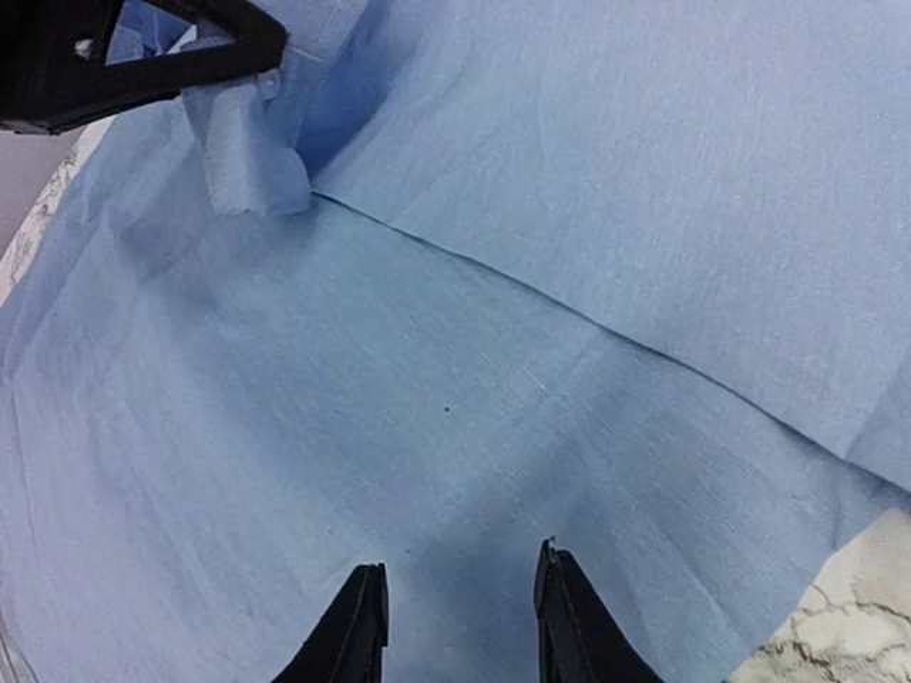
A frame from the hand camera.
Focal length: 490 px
The separation between the fingertips and the cloth at (254, 404) measures 0.11 m.
